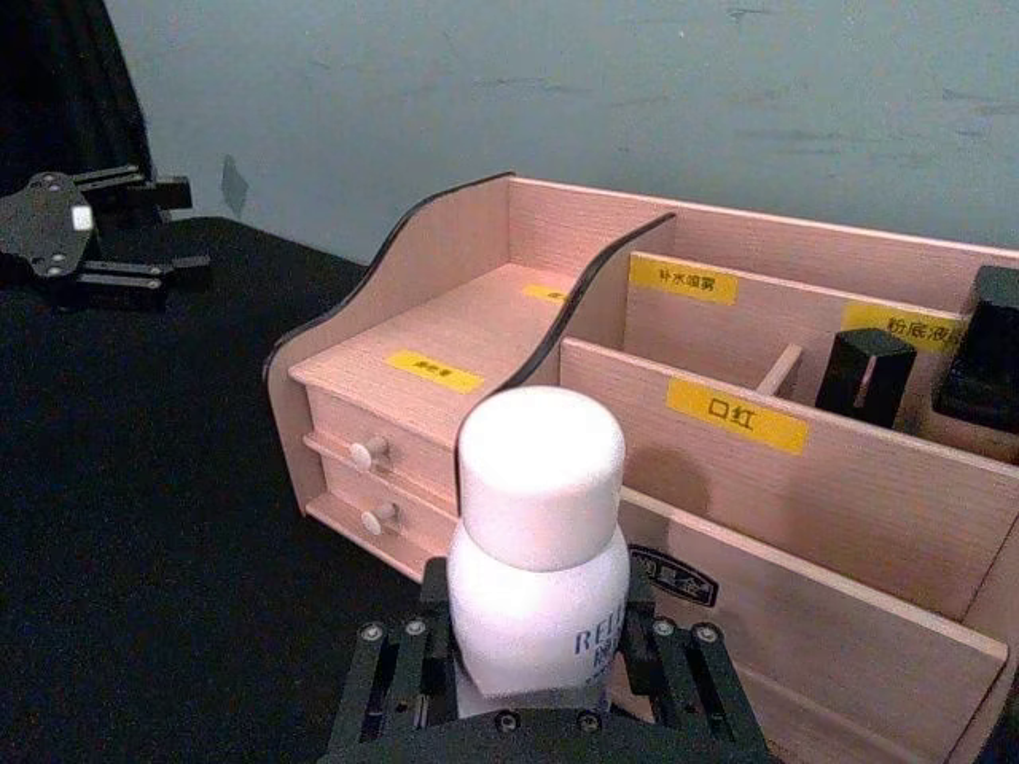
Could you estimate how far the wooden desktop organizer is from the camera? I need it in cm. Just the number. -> 22
